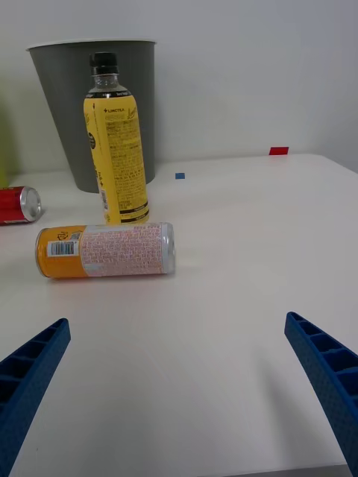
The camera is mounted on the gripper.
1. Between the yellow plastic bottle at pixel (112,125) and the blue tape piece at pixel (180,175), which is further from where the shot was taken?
blue tape piece
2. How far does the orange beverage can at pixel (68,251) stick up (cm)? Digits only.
5
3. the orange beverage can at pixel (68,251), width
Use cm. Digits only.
5
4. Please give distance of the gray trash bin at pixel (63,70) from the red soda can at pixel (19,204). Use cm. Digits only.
20
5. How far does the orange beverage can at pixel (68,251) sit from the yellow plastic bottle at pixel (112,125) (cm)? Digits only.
15
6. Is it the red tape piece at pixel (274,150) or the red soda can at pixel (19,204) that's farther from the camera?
red tape piece
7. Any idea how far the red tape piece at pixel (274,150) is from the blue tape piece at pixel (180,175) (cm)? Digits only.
25
